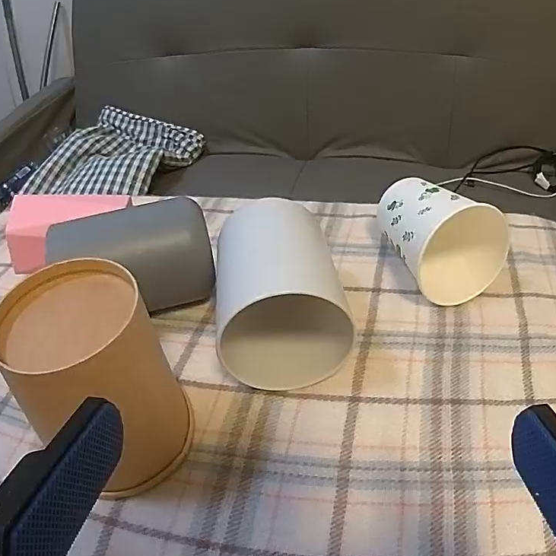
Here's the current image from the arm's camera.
To line the grey cup at (x=160, y=239) up vertically with the white patterned cup at (x=452, y=243) in the picture, must the grey cup at (x=160, y=239) slide to the right? -> yes
Suppose the grey cup at (x=160, y=239) leans over sideways onto the white patterned cup at (x=452, y=243). Which side of the grey cup at (x=160, y=239) should be propped, left or right, camera's view? -> right
If both were identical tools, which would look larger to this wrist camera, the white patterned cup at (x=452, y=243) or the brown cup at (x=72, y=335)? -> the brown cup
If someone denied that the grey cup at (x=160, y=239) is nearer the camera than the brown cup at (x=72, y=335), would they be wrong or right? -> right
